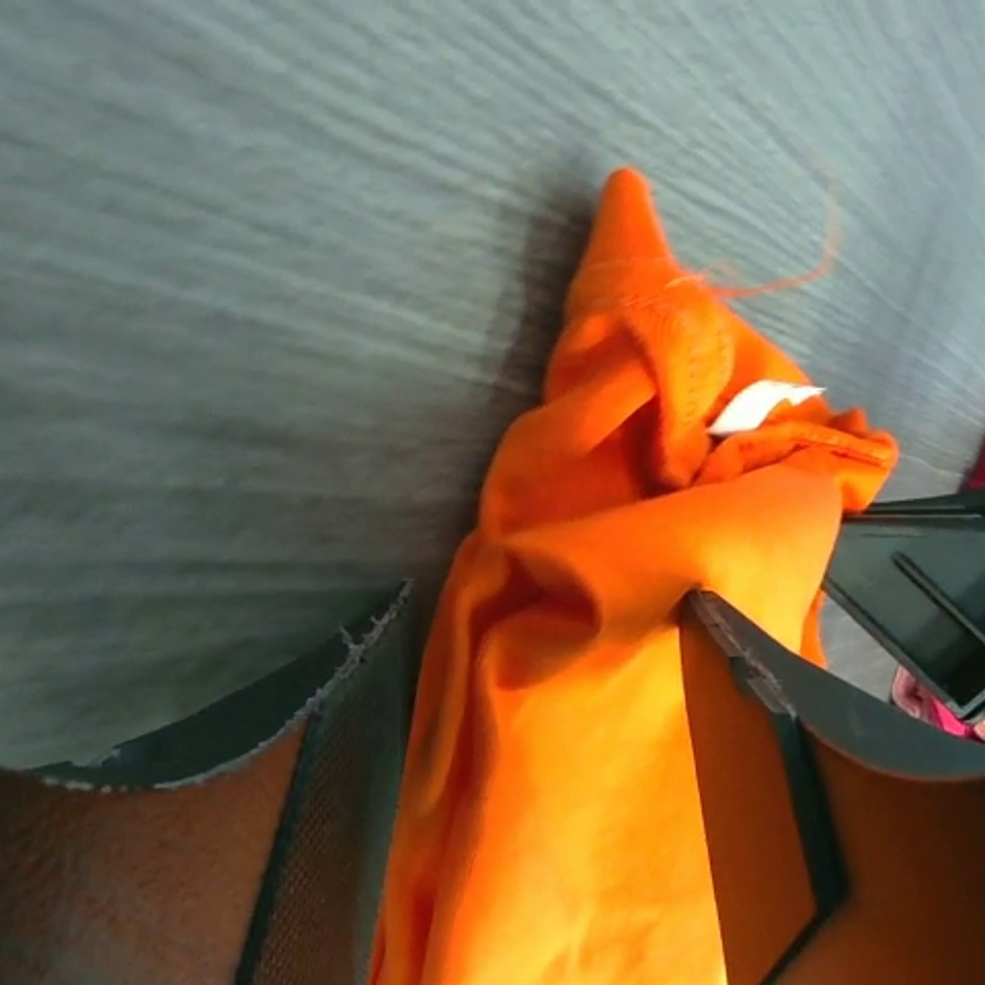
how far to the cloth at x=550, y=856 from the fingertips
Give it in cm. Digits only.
4.9
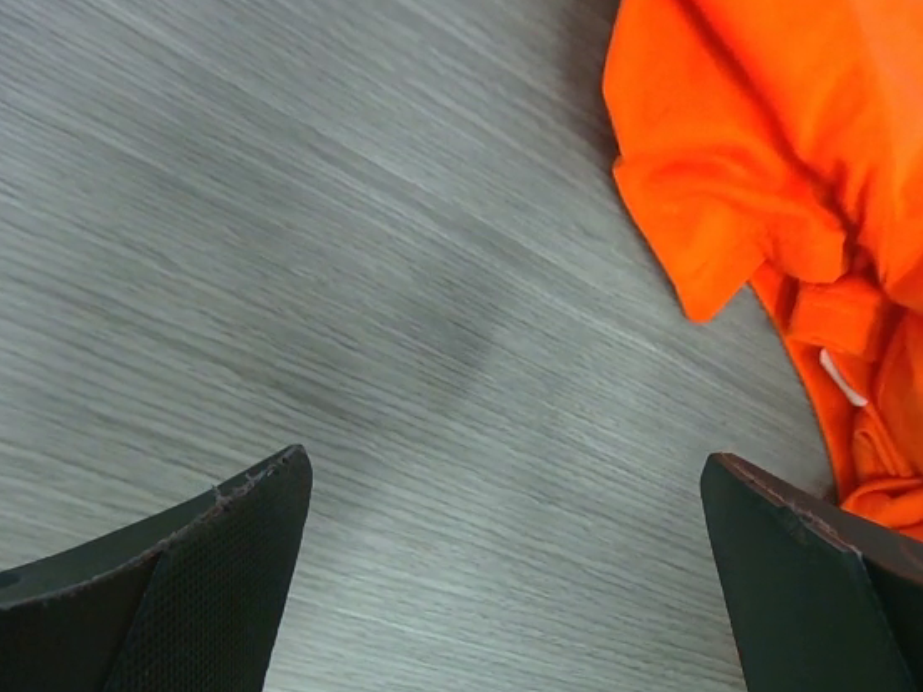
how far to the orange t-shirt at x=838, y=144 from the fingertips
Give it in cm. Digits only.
15.1
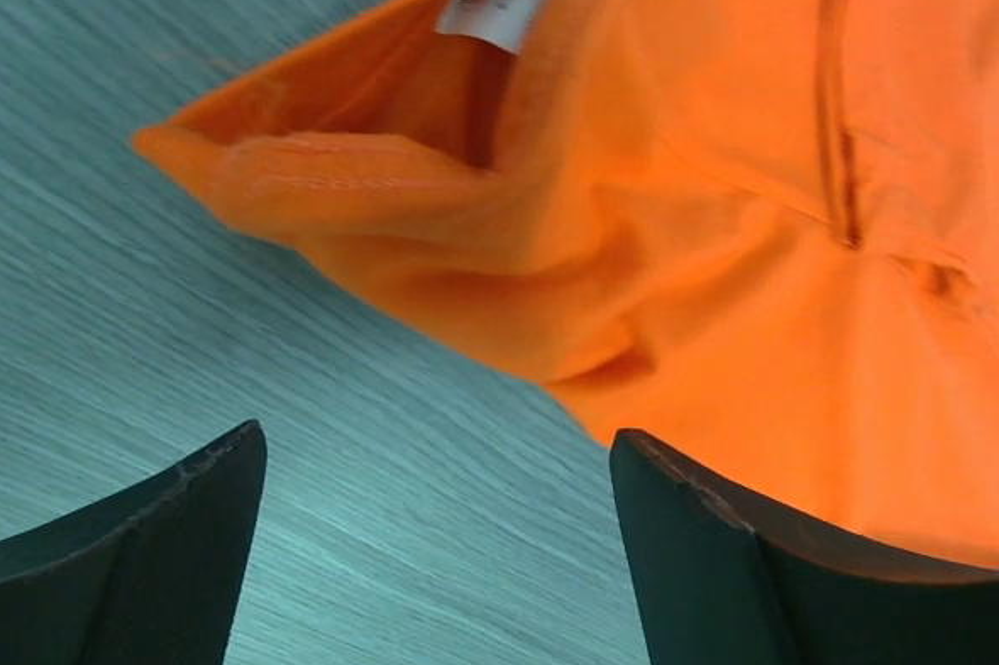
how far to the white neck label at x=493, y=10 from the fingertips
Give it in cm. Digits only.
9.9
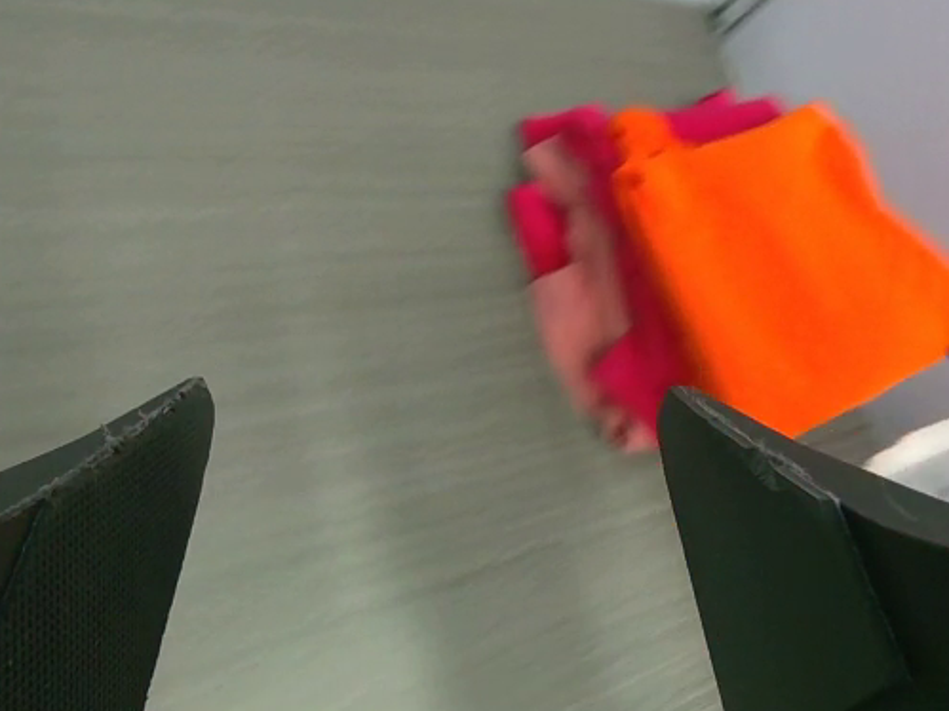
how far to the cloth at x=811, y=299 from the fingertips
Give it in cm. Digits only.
35.6
